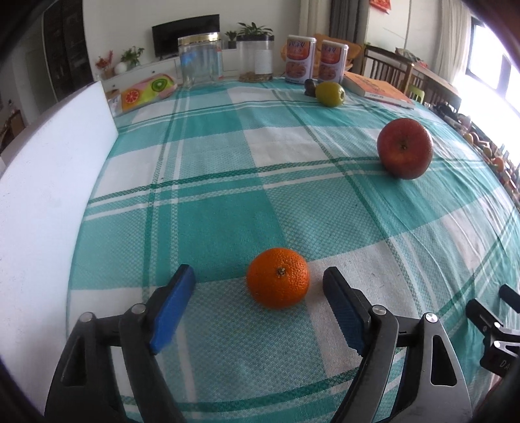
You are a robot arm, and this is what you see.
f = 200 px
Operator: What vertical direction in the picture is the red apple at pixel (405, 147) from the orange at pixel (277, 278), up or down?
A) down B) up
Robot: B)
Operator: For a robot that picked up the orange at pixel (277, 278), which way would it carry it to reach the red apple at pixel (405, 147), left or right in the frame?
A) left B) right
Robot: B)
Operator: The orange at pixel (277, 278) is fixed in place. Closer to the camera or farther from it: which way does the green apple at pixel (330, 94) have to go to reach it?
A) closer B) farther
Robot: A)
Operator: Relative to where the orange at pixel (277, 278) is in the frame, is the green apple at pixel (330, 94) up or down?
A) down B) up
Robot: B)
